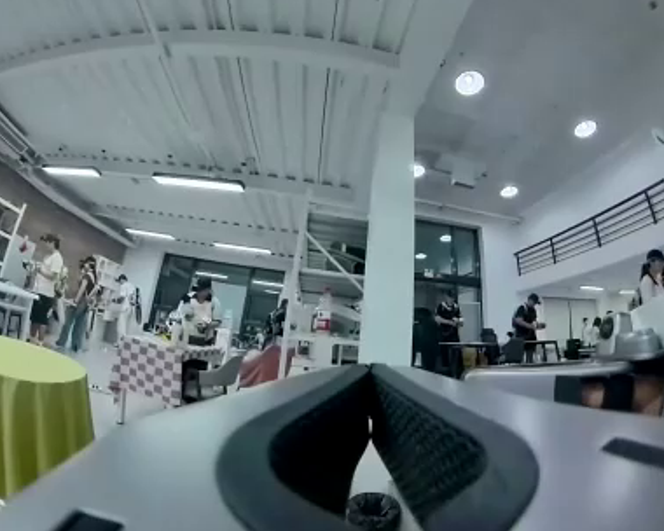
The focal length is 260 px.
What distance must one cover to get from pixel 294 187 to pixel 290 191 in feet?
0.23

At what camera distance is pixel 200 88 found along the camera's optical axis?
2.01m

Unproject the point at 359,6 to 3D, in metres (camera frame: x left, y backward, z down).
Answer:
(-0.130, -1.197, -1.645)

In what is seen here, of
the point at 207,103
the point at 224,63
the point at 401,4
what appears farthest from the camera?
the point at 207,103

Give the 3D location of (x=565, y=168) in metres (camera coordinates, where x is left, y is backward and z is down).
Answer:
(-5.974, -4.923, -2.366)

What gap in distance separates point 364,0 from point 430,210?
6631 mm

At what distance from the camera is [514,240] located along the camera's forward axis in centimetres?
722.5

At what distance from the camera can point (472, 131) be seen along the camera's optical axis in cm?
463.2

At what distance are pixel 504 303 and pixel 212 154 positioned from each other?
789.1 cm

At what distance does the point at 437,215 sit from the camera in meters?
7.18

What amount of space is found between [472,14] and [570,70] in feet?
7.01

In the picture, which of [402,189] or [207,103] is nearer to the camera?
[402,189]

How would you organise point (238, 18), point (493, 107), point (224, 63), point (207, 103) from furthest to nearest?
point (493, 107)
point (207, 103)
point (224, 63)
point (238, 18)

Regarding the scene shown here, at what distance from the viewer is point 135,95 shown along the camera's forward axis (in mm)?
2064

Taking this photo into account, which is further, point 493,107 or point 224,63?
point 493,107

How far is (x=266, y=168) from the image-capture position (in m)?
3.18

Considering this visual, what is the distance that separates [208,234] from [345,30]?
15.276ft

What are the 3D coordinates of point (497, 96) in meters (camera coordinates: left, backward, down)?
(-2.998, -3.642, -3.060)

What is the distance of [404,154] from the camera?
1691 mm

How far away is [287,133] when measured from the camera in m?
2.53

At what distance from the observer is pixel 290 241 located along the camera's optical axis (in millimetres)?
5284

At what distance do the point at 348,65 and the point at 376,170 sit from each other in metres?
0.76

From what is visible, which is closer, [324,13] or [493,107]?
[324,13]
